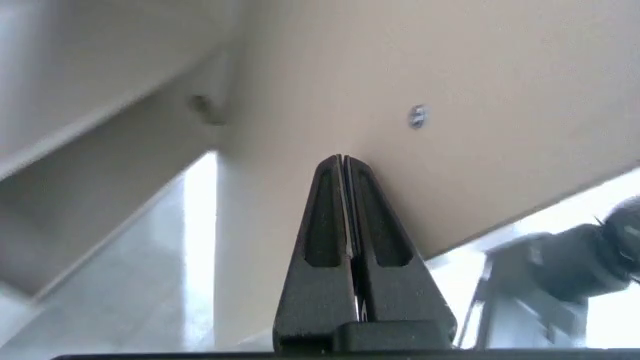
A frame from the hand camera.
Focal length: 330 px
How much larger is the depth of the spot at pixel <179, 251> than that of the spot at pixel <115, 319>?
roughly 9.3 centimeters
